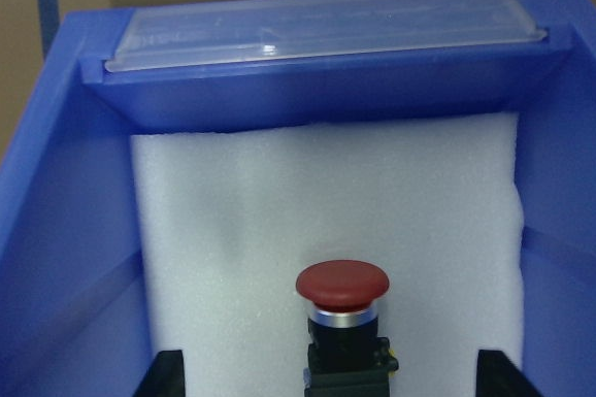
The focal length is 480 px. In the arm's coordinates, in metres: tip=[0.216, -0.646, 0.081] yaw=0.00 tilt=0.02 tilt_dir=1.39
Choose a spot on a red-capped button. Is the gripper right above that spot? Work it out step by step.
Red-capped button: pixel (342, 335)
Spot straight below the gripper: (329, 325)
Offset right in the image ~ 0.005 m
Offset up in the image ~ -0.004 m
Image right, in the arm's axes = (cos(yaw), sin(yaw)) = (cos(0.00), sin(0.00)) = (1.000, 0.000)
Image up, in the arm's axes = (-sin(yaw), cos(yaw)) = (0.000, 1.000)
Move = offset right * image right + offset up * image up = 0.005 * (1.000, 0.000) + (-0.004) * (0.000, 1.000) = (0.005, -0.004) m
New position = tip + move = (0.216, -0.646) + (0.005, -0.004) = (0.221, -0.650) m
Distance to move = sqrt(0.005**2 + (-0.004)**2) = 0.006 m
Lined up (within 0.02 m)? 0.006 < 0.02, so yes
